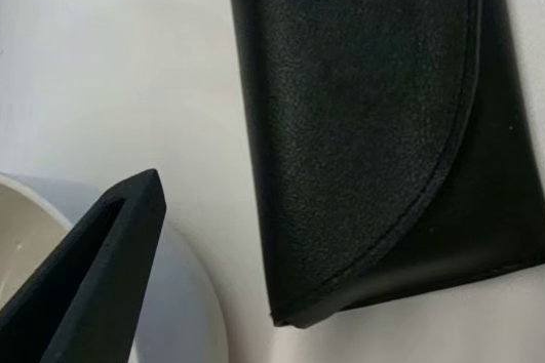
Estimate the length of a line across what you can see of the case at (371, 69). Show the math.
Physical size ≈ 6.7 cm
Edges: (242, 86), (514, 51)
Apparent size = √((514 − 242)² + (86 − 51)²) = 274 px
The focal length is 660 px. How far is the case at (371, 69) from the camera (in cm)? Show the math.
Distance = focal length × physical size ÷ apparent size = 660 × 6.7 ÷ 274 = 16.1 cm
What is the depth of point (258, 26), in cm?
16.0
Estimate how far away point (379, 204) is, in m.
0.15
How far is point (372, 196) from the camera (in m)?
0.15
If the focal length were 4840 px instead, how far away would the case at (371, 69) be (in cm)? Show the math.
Distance = focal length × physical size ÷ apparent size = 4840 × 6.7 ÷ 274 = 118.4 cm
